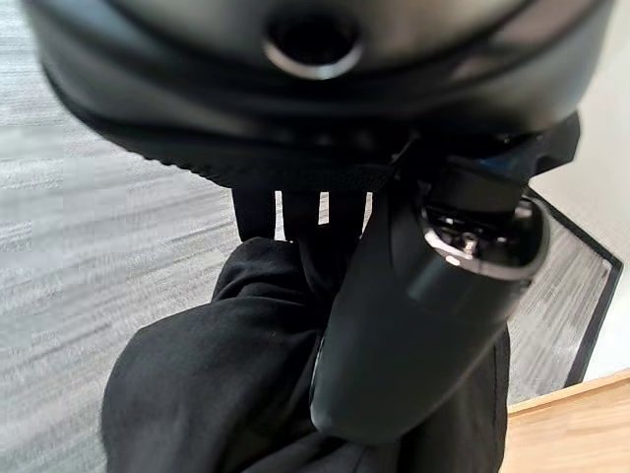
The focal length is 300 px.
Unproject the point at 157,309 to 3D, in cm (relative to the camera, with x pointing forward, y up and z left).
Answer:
(57.0, -11.8, 32.8)

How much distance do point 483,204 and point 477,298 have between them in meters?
0.02

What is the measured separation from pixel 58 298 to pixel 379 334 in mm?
684

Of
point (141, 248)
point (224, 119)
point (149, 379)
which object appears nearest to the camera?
point (224, 119)

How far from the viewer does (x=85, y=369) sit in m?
0.48

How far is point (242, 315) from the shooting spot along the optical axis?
3.83 inches

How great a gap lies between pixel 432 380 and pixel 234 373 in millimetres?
55

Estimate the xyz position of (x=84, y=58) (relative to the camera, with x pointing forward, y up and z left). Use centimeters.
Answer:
(4.5, 2.9, 3.7)

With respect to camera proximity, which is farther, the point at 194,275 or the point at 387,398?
the point at 194,275

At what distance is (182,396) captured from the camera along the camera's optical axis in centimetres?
8.5

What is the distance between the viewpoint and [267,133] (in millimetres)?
52

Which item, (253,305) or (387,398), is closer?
(387,398)

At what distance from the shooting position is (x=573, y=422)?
398 millimetres

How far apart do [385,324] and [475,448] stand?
2.52 inches

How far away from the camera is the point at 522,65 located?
0.04 m

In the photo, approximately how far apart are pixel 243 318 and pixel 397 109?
7.6 centimetres

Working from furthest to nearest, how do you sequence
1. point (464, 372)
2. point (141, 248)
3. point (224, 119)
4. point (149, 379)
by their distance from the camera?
1. point (141, 248)
2. point (149, 379)
3. point (464, 372)
4. point (224, 119)

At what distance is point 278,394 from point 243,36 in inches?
3.40

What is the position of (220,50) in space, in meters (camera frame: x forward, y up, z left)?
(0.042, 0.028, 0.015)

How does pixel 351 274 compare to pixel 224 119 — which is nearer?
pixel 224 119

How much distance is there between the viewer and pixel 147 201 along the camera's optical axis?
2.303 ft

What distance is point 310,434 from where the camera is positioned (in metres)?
0.09

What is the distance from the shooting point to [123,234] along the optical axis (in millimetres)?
639
